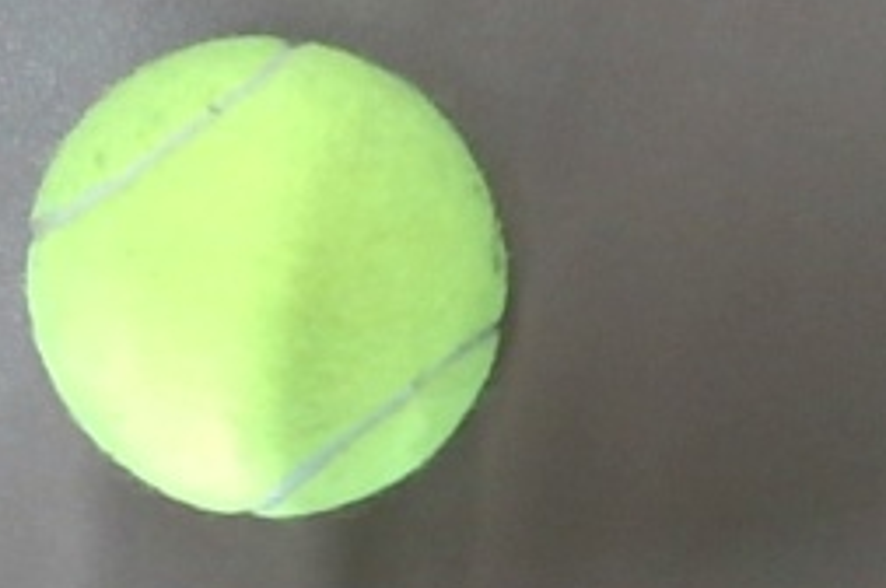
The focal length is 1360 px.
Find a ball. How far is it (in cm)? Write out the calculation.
Location: (271, 274)
Edges: (157, 60), (373, 492)
Size in pixels = sqrt((373 - 157)^2 + (492 - 60)^2) = 483 px
Real size ≈ 6.6 cm
Depth = focal length * real size / size in pixels = 1360 * 6.6 / 483 = 18.6 cm
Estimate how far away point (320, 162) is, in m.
0.18
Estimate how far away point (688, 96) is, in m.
0.22
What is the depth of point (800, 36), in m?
0.22
